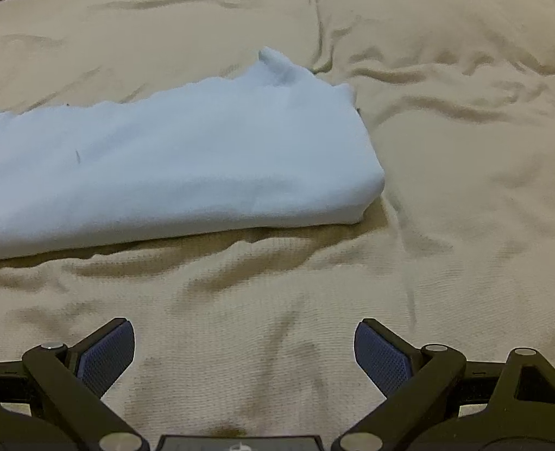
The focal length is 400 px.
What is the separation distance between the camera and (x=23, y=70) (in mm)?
532

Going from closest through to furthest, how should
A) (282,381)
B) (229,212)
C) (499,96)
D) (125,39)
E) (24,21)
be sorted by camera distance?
(282,381) < (229,212) < (499,96) < (125,39) < (24,21)

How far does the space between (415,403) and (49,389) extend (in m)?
0.073

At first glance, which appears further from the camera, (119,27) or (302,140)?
(119,27)

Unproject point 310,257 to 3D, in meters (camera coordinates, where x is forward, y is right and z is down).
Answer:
(0.239, 0.020, 0.019)

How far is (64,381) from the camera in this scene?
0.231 feet

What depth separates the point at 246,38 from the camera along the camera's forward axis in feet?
1.601

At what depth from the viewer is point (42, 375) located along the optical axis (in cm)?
7.1

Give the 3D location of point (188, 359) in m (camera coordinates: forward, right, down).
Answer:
(0.196, -0.046, 0.070)

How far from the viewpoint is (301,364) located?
195 millimetres

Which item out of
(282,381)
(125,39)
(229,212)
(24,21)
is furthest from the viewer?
(24,21)

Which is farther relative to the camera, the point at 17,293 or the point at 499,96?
the point at 499,96

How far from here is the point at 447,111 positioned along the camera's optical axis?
1.100ft

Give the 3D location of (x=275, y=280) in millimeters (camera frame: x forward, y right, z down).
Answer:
(229, -1, 31)

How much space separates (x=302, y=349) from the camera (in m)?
0.201

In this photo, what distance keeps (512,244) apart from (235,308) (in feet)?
0.601

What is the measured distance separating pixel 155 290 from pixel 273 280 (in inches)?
2.73

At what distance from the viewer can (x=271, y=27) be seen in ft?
1.650

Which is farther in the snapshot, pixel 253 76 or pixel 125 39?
pixel 125 39

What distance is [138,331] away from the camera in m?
0.208

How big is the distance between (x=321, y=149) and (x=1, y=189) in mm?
255

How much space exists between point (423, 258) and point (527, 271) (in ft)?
0.235

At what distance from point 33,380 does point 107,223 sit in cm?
19.0
